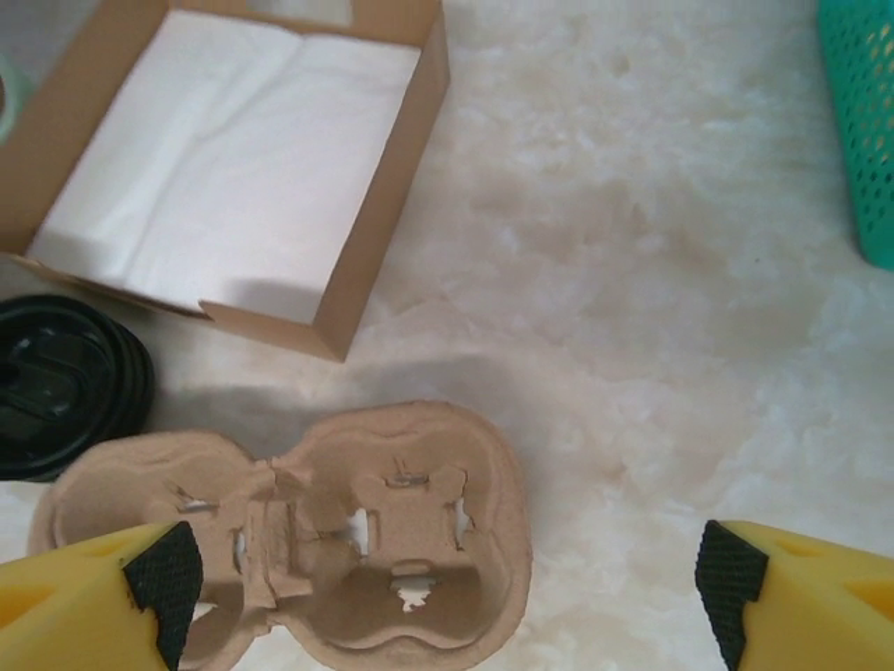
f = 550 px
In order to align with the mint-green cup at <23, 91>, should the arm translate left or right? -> left
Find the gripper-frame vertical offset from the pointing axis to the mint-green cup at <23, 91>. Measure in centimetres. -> 6.6 centimetres up
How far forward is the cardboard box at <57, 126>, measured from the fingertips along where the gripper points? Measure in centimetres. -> 27.8 centimetres
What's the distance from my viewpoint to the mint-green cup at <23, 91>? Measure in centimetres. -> 30.5 centimetres
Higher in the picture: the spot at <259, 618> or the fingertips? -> the fingertips
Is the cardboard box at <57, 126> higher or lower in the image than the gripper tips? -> higher
